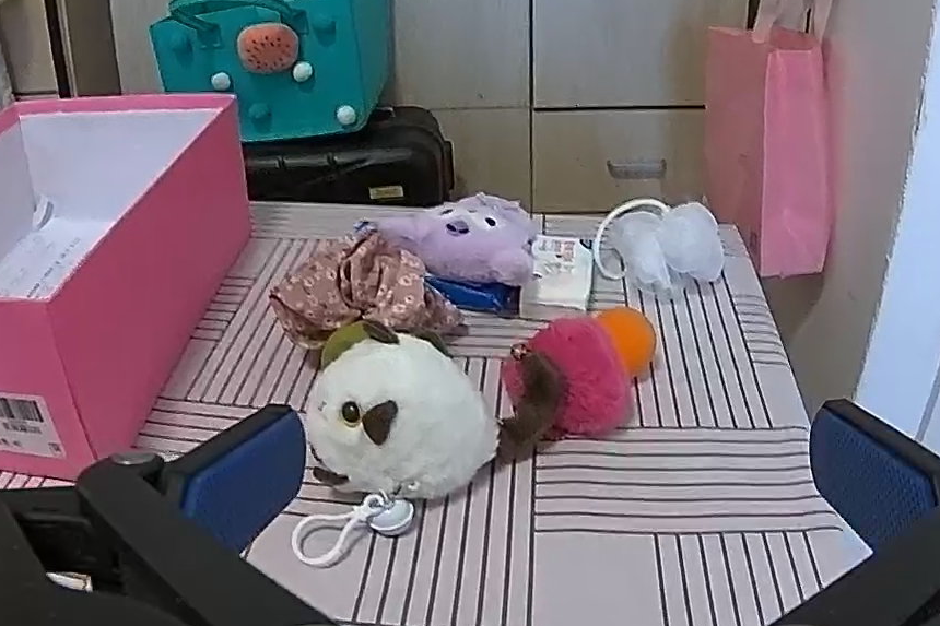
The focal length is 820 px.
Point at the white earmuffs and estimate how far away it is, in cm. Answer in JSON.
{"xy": [668, 239], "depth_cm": 52.6}
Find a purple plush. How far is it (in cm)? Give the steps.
Position in the image: (471, 235)
Edge pixels: (371, 225), (532, 244)
Size in pixels = √((532 - 371)² + (244 - 225)²) = 162 px
Actual size ≈ 10.2 cm
Distance = focal length · actual size / size in pixels = 820 · 10.2 / 162 = 51.6 cm
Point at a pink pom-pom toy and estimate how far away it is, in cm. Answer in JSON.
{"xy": [578, 378], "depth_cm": 39.7}
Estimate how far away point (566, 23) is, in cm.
125.5
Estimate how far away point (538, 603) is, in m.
0.313
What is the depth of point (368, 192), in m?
1.119
